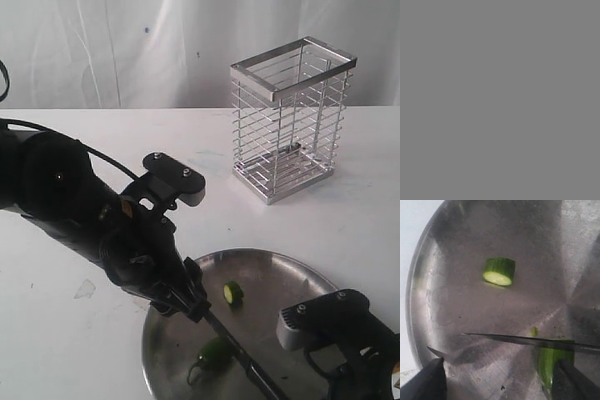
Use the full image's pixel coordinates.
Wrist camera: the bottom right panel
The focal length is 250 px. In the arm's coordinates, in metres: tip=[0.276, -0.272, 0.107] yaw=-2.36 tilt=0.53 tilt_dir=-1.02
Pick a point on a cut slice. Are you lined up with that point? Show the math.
Cut slice: pixel (498, 271)
Where the gripper would land: (486, 366)
Error right in the image ≈ 0.005 m
Error up in the image ≈ 0.064 m
Image right, in the arm's axes = (cos(yaw), sin(yaw)) = (cos(-2.36), sin(-2.36)) = (-0.710, -0.704)
Image up, in the arm's axes = (-sin(yaw), cos(yaw)) = (0.704, -0.710)
Move = error right * image right + error up * image up = 0.005 * (-0.710, -0.704) + 0.064 * (0.704, -0.710) = (0.042, -0.049) m
Goal = tip + move = (0.276, -0.272) + (0.042, -0.049) = (0.318, -0.321) m
Distance to move = sqrt(0.042^2 + (-0.049)^2) = 0.065 m
Lined up (within 0.02 m)? 0.065 >= 0.02, so no
